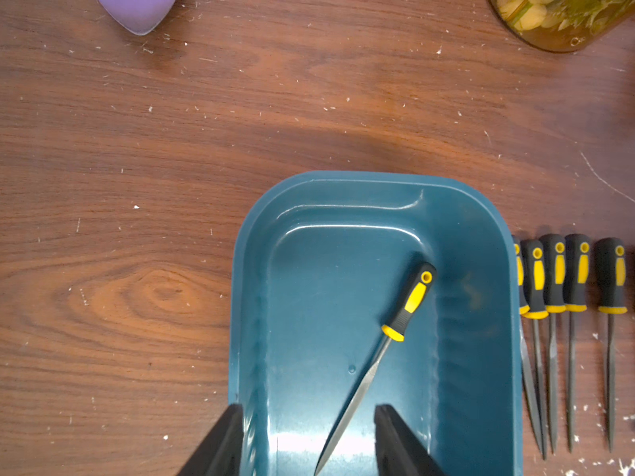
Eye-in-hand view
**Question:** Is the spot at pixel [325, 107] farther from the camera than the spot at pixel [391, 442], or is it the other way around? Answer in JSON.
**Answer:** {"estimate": "spot at pixel [325, 107]"}

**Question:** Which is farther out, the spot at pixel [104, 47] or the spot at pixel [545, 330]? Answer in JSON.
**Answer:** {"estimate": "spot at pixel [545, 330]"}

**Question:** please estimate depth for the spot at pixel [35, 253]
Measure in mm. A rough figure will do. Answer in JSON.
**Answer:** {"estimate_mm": 179}

